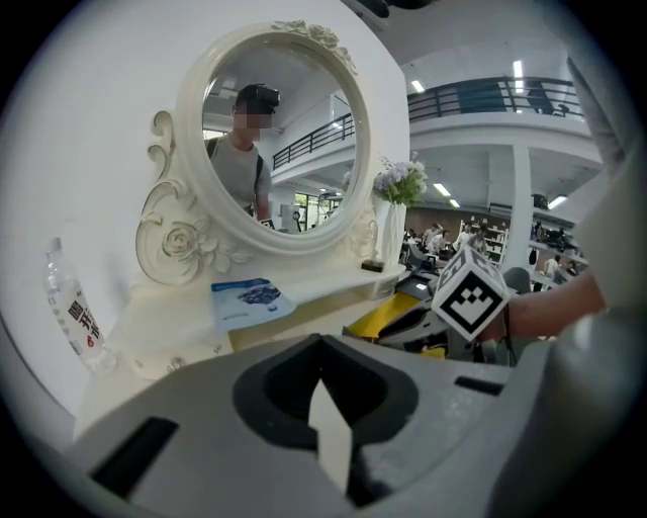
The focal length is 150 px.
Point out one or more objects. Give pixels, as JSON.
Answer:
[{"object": "water bottle", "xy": [76, 315]}]

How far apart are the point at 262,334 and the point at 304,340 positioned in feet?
0.770

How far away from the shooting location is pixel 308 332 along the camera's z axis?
303 mm

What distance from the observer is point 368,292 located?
454mm

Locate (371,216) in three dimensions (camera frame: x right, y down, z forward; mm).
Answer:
(176, -154, 513)

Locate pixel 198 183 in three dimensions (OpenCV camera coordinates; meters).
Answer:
(-0.204, -0.126, 0.197)

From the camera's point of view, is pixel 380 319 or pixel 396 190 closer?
pixel 380 319

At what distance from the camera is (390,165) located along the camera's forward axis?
47.7 centimetres

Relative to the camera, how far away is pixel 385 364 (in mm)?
62

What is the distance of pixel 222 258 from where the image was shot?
0.871 feet

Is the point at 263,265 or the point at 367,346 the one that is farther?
the point at 263,265

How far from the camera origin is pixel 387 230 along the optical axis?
0.502m

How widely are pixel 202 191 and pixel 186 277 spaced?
155mm

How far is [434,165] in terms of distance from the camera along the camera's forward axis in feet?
8.461

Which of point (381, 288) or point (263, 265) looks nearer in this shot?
point (263, 265)

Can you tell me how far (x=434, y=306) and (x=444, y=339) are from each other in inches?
2.41

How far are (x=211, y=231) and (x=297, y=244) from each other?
0.181 meters

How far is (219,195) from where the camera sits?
22.5cm
